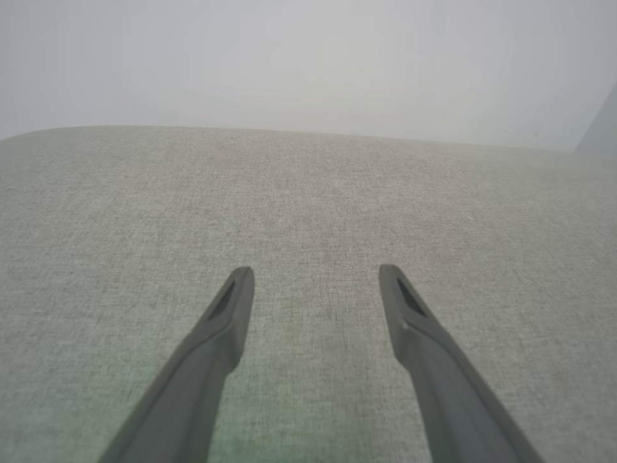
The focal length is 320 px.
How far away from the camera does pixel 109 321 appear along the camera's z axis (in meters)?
0.153

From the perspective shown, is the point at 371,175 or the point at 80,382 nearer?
the point at 80,382

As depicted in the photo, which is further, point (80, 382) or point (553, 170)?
point (553, 170)

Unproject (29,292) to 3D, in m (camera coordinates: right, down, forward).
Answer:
(-0.145, 0.032, 0.165)

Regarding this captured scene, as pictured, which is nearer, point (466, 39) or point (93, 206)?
point (93, 206)

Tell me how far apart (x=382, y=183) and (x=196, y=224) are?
5.60 inches

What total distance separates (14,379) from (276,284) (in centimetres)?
11.8

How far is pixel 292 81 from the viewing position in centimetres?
48.4

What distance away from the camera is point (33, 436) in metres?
0.117

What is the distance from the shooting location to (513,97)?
1.670ft

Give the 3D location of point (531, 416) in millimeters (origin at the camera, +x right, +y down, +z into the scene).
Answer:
(92, 77, 125)

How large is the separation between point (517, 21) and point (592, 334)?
494mm

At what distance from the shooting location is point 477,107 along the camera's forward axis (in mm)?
521

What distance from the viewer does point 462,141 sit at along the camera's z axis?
560 millimetres

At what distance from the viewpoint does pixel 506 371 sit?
0.138 m

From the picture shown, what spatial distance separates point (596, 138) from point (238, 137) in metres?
0.678

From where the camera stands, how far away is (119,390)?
130 millimetres
